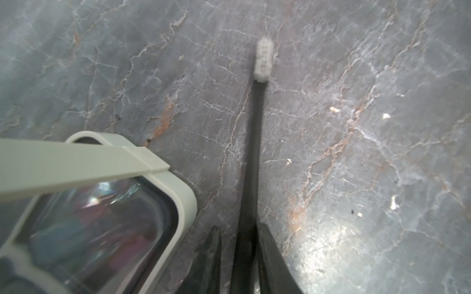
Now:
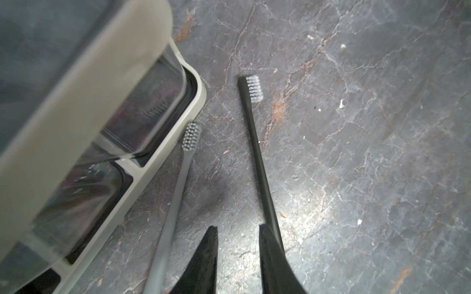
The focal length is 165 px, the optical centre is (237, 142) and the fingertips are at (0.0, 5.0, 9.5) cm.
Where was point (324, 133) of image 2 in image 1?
[372, 250]
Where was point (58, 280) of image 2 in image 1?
out of view
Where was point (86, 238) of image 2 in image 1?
out of view
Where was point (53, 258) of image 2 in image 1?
out of view
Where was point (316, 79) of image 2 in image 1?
[350, 168]
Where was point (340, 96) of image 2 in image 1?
[390, 191]
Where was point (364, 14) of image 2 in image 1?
[413, 66]
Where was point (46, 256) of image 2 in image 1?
out of view
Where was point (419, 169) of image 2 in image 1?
out of view
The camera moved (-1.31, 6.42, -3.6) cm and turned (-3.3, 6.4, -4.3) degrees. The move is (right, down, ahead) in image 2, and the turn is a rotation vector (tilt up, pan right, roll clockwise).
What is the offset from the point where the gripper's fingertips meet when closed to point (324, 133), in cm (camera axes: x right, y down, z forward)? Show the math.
In image 1: (372, 250)
Lens distortion: small
With the camera's turn undone = (372, 250) rotated by (3.3, -6.4, 4.3) degrees = (333, 238)
Shift in y = 238 - 133 = 105 px
Pixels from centre = 238 - 142 = 96 px
Depth = (focal length * move down - pixels from centre * move ahead) / shift = (165 * 6.42 - 96 * (-3.6)) / 105 = (1059.3 - (-345.6)) / 105 = 1404.9 / 105 = 13.4 cm
Right of the camera = (x - centre x) * depth / focal length = (324 - 237) * 13.4 / 165 = 7.1 cm
Down from the camera = (y - centre y) * depth / focal length = (133 - 142) * 13.4 / 165 = -0.7 cm
From the fingertips = (right, down, depth) - fingertips = (7.1, -0.7, 13.4) - (0.0, 5.0, 9.5) = (7.1, -5.7, 3.9) cm
Between the fingers? no
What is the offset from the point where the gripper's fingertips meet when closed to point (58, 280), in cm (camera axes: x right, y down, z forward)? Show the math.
In image 1: out of view, so can't triangulate
Estimated depth ~ 11.3 cm
Right of the camera ~ -12.3 cm
Down from the camera ~ 8.9 cm
From the fingertips = (right, down, depth) - fingertips = (-12.3, 8.9, 11.3) - (0.0, 5.0, 9.5) = (-12.3, 3.9, 1.8) cm
Between the fingers? no
